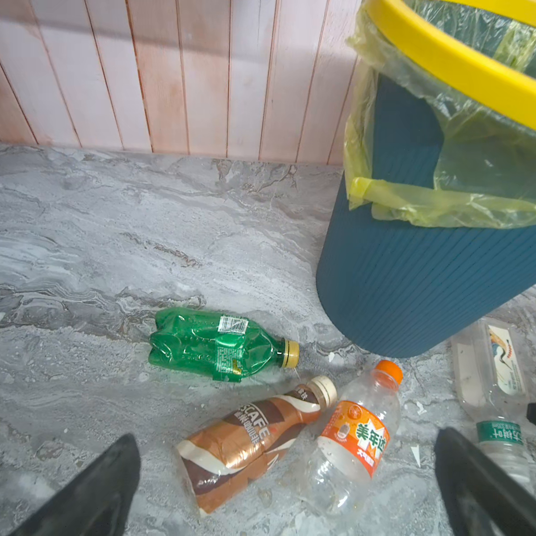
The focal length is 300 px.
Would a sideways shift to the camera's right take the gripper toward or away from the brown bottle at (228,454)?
away from
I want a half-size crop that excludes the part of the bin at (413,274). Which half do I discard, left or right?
right
